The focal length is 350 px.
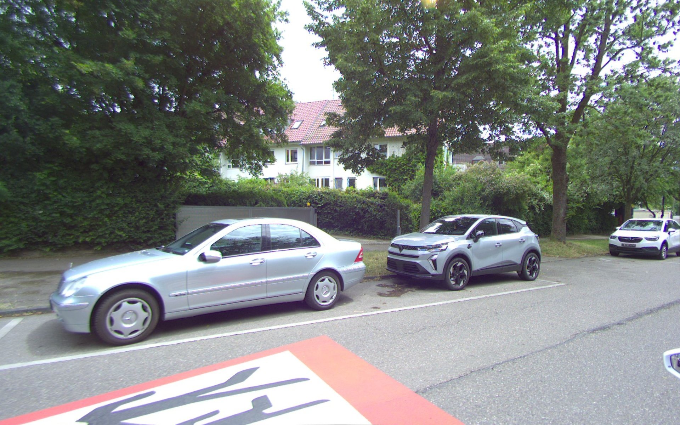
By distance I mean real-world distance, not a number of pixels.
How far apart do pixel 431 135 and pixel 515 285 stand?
494 cm

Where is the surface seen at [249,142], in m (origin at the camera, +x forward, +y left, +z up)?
(10.60, 2.82, 2.13)

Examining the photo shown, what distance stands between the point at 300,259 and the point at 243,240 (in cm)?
140

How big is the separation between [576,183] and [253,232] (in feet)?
70.1

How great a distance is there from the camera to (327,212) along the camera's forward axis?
55.3 feet

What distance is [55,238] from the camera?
9.04 meters

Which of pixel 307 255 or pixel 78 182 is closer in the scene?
pixel 307 255

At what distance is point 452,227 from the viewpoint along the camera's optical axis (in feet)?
30.6

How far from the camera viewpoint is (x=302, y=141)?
30.9m

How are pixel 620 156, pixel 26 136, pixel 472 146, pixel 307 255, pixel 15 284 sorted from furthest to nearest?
pixel 620 156, pixel 472 146, pixel 26 136, pixel 15 284, pixel 307 255

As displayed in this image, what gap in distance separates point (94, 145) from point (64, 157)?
106cm

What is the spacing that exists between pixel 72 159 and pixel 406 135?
9.23m

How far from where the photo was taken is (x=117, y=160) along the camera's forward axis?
9.32 m

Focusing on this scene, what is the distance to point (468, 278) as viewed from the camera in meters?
8.22

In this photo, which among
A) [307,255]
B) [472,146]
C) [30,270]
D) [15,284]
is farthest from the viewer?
[472,146]

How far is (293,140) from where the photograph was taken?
31.9m

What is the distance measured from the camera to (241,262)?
4.75m

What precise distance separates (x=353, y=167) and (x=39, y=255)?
8582 millimetres

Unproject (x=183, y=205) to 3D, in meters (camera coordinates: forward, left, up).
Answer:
(10.95, 5.00, 0.28)

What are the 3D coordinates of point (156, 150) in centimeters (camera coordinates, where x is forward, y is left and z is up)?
(896, 479, 159)

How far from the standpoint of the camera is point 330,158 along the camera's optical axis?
31.1 meters

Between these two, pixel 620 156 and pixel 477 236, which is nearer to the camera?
pixel 477 236

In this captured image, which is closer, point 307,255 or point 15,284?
point 307,255
